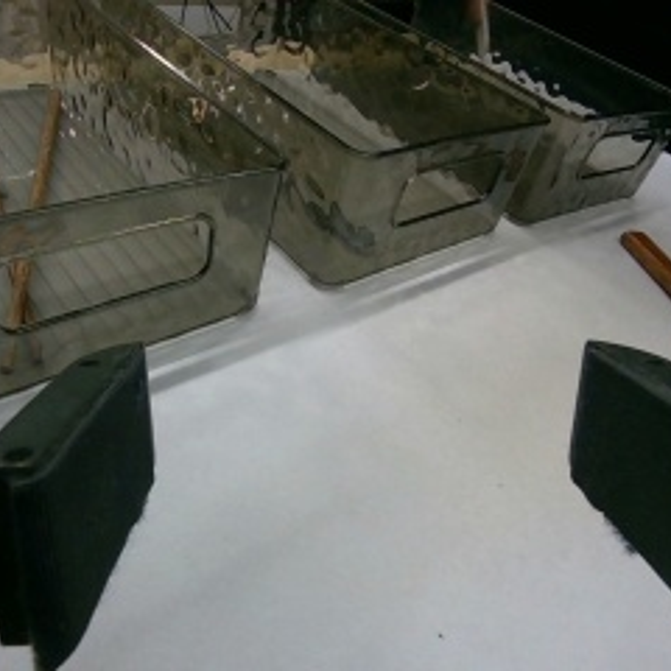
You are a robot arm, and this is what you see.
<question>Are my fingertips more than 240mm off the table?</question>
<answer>no</answer>
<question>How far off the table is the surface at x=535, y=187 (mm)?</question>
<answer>29</answer>
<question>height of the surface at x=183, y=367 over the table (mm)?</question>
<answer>0</answer>
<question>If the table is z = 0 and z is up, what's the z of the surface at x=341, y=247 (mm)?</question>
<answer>27</answer>
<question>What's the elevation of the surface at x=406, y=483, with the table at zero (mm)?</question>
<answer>0</answer>
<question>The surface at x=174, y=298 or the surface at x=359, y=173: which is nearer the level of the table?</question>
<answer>surface at x=174, y=298</answer>
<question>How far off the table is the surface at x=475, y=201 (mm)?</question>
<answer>33</answer>
